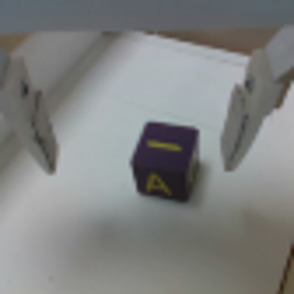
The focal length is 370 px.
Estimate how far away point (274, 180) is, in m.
0.242
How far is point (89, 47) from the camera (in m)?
0.342
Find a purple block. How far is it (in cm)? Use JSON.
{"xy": [162, 159], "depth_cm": 21.8}
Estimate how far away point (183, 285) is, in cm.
20.7
